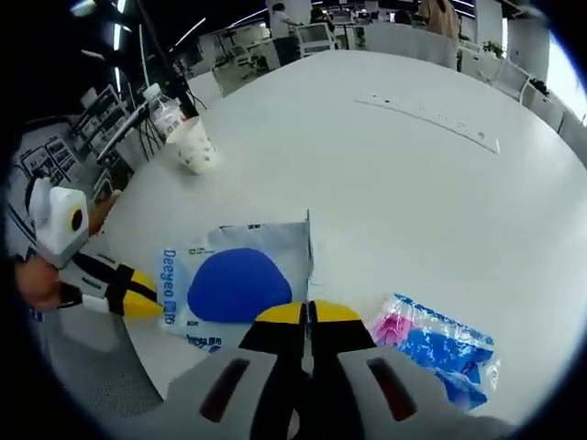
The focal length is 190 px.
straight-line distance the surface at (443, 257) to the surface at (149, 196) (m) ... 0.488
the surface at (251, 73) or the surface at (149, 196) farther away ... surface at (251, 73)
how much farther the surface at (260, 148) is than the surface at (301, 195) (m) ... 0.071
